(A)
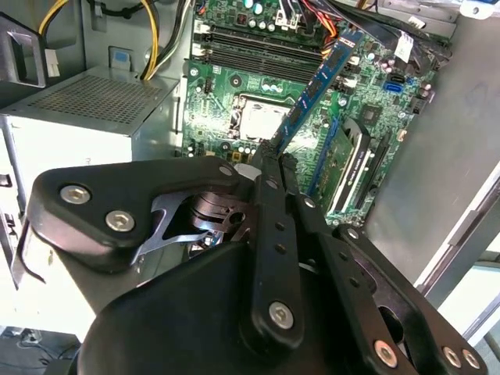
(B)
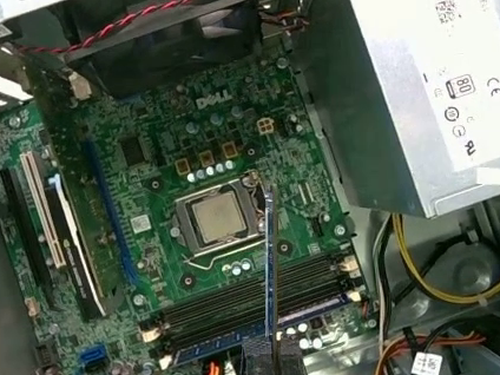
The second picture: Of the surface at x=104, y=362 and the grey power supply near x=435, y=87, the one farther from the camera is the surface at x=104, y=362.
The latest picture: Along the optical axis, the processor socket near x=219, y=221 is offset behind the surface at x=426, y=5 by 13.4 cm.
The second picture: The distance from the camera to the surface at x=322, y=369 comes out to 35.5 cm.
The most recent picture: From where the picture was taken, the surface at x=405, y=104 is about 20.9 cm away.
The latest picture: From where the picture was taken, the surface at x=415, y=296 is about 35.8 cm away.
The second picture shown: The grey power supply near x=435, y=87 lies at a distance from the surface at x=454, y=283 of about 20.6 cm.
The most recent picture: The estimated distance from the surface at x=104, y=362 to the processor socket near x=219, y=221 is 13.2 cm.
